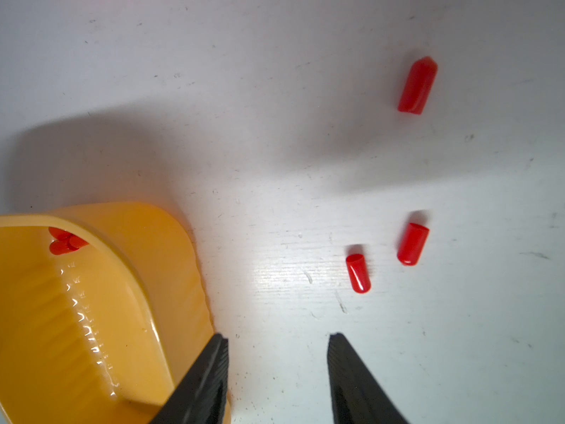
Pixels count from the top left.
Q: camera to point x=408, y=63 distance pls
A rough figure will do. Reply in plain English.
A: The distance from the camera to point x=408, y=63 is 0.12 metres.
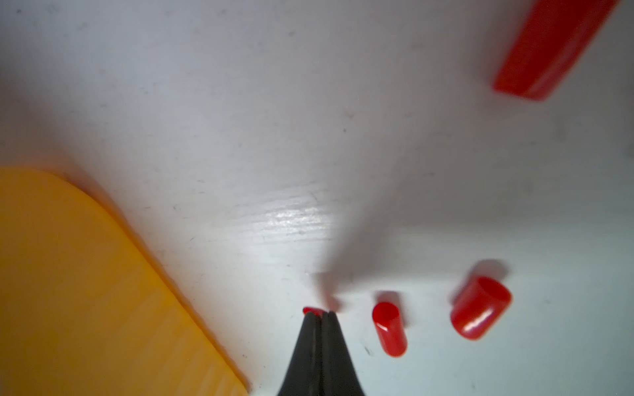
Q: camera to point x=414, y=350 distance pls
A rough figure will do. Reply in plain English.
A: The distance from the camera to point x=414, y=350 is 0.11 metres.
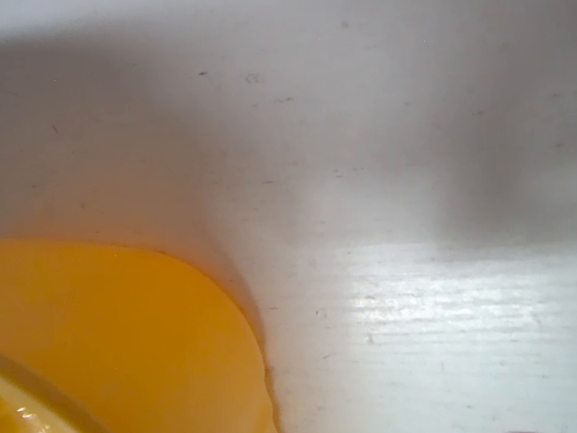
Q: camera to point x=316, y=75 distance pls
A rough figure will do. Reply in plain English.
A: The distance from the camera to point x=316, y=75 is 0.11 metres.
